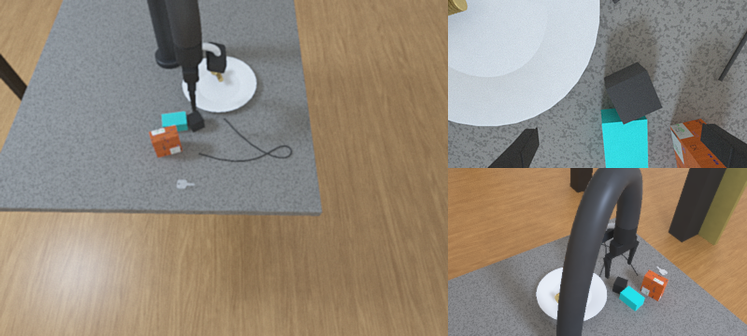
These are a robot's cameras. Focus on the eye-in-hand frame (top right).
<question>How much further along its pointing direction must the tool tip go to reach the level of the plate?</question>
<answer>9.1 centimetres</answer>
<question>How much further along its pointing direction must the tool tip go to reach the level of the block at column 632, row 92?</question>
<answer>5.9 centimetres</answer>
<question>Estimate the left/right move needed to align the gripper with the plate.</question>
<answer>left: 8.4 centimetres</answer>
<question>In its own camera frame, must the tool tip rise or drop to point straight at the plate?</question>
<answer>up</answer>
